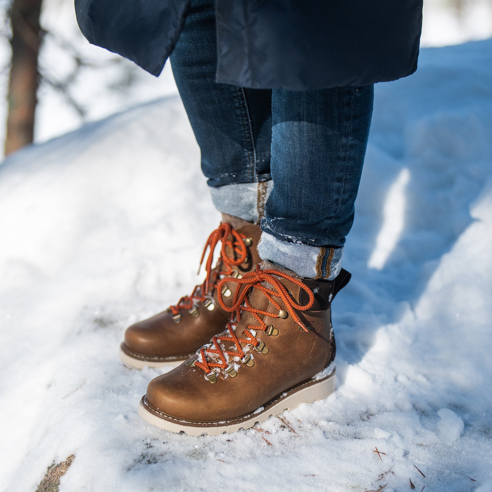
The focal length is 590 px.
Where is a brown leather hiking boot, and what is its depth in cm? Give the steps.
Position in the image: (254, 357)
Endpoints: (165, 428), (350, 276)
Apparent span = sqrt((350 - 165)^2 + (428 - 276)^2) = 239 px
True span ≈ 31.6 cm
Depth = focal length * true span / apparent span = 590 * 31.6 / 239 = 78.0 cm
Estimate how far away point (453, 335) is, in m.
0.939
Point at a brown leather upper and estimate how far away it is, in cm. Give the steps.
Position in the image: (254, 380)
Endpoints: (164, 412), (330, 323)
Apparent span = sqrt((330 - 164)^2 + (412 - 323)^2) = 188 px
True span ≈ 24.7 cm
Depth = focal length * true span / apparent span = 590 * 24.7 / 188 = 77.5 cm
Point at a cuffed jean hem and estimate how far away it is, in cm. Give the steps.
Position in the image: (302, 257)
Endpoints: (258, 245), (340, 267)
Apparent span = sqrt((340 - 258)^2 + (267 - 245)^2) = 85 px
True span ≈ 11.1 cm
Depth = focal length * true span / apparent span = 590 * 11.1 / 85 = 77.0 cm
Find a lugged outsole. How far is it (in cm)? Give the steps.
Position in the image: (250, 421)
Endpoints: (148, 422), (333, 391)
Apparent span = sqrt((333 - 148)^2 + (422 - 391)^2) = 188 px
True span ≈ 24.7 cm
Depth = focal length * true span / apparent span = 590 * 24.7 / 188 = 77.5 cm
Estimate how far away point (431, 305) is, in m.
1.018
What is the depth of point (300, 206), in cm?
73.7
